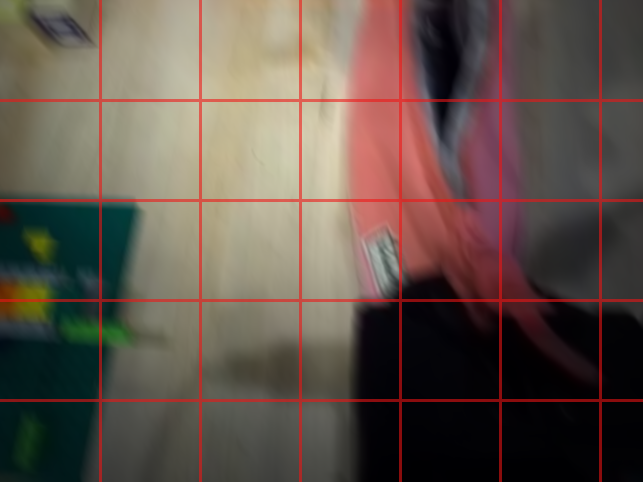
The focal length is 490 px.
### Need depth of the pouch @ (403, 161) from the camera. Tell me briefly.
Approximately 19.9 centimeters.

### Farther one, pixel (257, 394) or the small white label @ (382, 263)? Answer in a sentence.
Pixel (257, 394) is the more distant one.

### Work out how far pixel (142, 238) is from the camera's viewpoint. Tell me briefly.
Roughly 30.7 centimeters.

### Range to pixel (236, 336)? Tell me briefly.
28.1 centimeters.

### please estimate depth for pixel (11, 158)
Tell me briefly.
Close to 33.7 centimeters.

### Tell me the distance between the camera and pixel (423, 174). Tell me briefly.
19.3 centimeters, roughly.

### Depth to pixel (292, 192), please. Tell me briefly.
Close to 30.3 centimeters.

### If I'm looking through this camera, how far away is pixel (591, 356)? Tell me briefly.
Maybe 14.0 centimeters.

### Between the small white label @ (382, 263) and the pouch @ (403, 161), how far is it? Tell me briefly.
About 4.4 centimeters apart.

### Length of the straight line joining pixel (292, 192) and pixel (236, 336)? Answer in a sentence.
They're about 9.3 centimeters apart.

